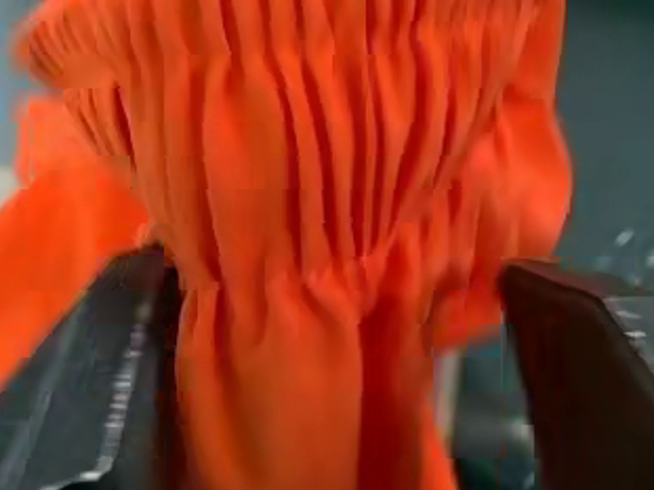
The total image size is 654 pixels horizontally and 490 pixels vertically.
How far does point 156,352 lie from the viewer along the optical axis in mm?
69

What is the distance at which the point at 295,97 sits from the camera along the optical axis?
0.218ft

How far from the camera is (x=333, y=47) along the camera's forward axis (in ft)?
0.221

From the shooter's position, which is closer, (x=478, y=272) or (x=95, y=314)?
(x=95, y=314)

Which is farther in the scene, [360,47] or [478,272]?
[478,272]

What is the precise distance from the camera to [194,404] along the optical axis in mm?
74

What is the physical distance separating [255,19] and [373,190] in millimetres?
19

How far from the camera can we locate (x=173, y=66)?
0.066 m

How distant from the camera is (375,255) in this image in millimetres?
76

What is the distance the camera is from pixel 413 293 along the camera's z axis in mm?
79

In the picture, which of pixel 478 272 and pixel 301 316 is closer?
pixel 301 316

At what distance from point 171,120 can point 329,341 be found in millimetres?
23

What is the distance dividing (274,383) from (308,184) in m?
0.018

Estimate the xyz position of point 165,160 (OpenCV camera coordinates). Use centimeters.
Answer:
(-1.4, -0.7, 7.0)

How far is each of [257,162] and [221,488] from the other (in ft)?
0.101

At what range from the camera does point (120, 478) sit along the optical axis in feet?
0.198

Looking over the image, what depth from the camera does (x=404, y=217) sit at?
77 millimetres

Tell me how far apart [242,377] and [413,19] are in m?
0.034

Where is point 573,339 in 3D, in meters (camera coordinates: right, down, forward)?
(0.023, 0.009, 0.078)

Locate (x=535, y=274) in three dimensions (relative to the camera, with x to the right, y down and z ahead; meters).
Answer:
(0.021, 0.003, 0.086)
